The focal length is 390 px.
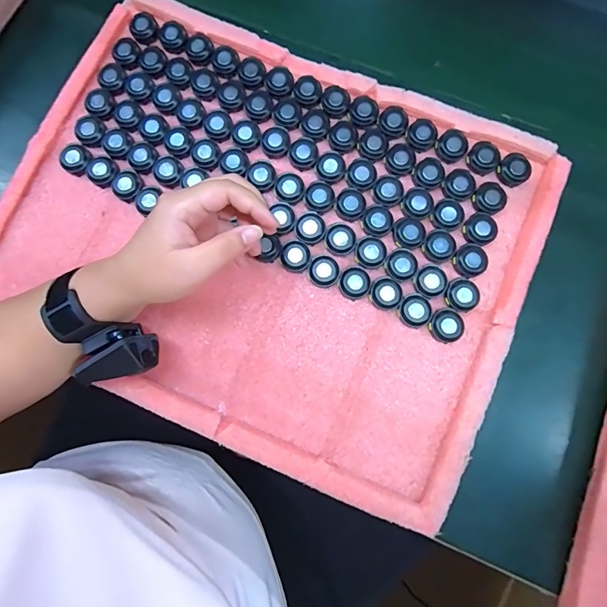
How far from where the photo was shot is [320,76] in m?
0.386

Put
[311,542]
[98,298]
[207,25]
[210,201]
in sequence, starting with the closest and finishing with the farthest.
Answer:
[210,201] → [98,298] → [207,25] → [311,542]

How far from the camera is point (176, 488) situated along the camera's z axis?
38.8 centimetres

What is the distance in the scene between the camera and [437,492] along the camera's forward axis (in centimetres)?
34.2

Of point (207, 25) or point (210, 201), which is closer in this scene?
point (210, 201)

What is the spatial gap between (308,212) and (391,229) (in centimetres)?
8.1

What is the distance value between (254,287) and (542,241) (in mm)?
272

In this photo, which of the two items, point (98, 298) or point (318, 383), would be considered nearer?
point (98, 298)

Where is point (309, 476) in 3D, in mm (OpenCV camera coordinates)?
(6, 145, 344)

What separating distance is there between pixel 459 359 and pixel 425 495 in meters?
0.119

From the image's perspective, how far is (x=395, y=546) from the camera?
46.2 cm

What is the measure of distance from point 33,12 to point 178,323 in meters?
0.408

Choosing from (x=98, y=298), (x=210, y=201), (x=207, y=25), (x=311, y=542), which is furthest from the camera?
(x=311, y=542)

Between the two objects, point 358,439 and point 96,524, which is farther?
point 358,439

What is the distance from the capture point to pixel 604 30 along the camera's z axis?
0.434m

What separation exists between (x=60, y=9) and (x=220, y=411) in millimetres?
491

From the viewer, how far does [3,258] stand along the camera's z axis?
0.382 m

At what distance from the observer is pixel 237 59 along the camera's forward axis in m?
0.388

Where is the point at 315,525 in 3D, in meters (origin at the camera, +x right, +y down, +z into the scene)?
(0.015, 0.262, 0.488)

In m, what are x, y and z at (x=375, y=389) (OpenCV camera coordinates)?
(0.065, 0.076, 0.360)

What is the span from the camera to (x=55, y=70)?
43.9 centimetres

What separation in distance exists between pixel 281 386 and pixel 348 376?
6.2cm

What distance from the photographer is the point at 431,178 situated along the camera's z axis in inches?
14.45
